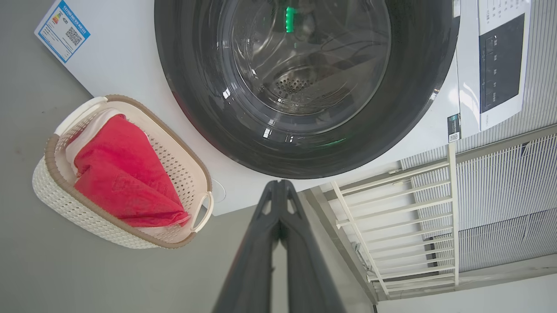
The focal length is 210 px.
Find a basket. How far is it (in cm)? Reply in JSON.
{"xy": [55, 178], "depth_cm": 30.1}
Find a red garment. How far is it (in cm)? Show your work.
Pixel: (124, 181)
Opposite edges: (89, 141), (177, 223)
Span in the image = sqrt((177 - 89)**2 + (223 - 141)**2) = 120 px
Actual span ~ 23.2 cm
Distance = focal length * actual span / span in the image = 210 * 23.2 / 120 = 40.6 cm
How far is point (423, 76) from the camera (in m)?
0.352
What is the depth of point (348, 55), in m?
0.397
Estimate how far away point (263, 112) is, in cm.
47.3
